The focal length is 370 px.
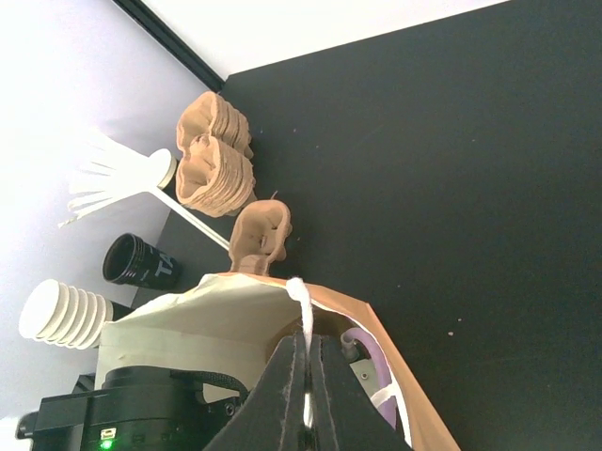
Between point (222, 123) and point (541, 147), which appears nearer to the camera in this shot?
point (541, 147)

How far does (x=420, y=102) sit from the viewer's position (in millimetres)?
534

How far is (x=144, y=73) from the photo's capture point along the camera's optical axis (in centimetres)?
79.4

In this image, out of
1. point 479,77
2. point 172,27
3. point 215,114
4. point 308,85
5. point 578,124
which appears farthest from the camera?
point 172,27

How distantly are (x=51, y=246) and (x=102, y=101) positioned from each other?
0.301 metres

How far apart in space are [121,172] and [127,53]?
0.933 ft

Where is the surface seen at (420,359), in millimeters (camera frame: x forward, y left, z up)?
(400, -135, -145)

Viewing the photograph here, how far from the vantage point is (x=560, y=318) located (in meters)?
0.345

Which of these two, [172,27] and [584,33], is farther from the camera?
[172,27]

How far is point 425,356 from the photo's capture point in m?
0.399

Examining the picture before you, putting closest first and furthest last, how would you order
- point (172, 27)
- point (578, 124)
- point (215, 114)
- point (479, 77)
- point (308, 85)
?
point (578, 124), point (479, 77), point (215, 114), point (308, 85), point (172, 27)

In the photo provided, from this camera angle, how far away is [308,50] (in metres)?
0.737

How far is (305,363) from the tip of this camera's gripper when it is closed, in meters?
0.016

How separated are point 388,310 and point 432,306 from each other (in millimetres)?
53

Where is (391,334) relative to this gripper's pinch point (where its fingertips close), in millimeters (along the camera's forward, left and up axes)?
(334, -108, -92)

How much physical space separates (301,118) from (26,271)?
0.568m

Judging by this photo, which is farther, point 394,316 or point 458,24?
point 458,24

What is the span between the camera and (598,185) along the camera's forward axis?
369 millimetres

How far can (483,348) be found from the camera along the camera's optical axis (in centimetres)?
37.1

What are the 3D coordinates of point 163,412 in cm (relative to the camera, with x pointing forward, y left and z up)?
(19.1, 7.0, -9.7)

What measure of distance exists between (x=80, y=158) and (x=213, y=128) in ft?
0.994

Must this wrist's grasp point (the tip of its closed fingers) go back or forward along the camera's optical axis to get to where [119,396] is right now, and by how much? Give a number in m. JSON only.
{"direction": "forward", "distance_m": 0.092}

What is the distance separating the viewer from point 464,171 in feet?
1.496

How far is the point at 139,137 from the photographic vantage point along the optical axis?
31.52 inches

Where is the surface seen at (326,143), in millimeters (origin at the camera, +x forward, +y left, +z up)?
(611, -49, 138)

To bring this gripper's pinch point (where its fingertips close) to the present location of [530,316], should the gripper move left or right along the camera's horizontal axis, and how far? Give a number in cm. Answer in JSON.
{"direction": "right", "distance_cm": 22.7}

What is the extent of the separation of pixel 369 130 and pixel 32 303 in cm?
57.8
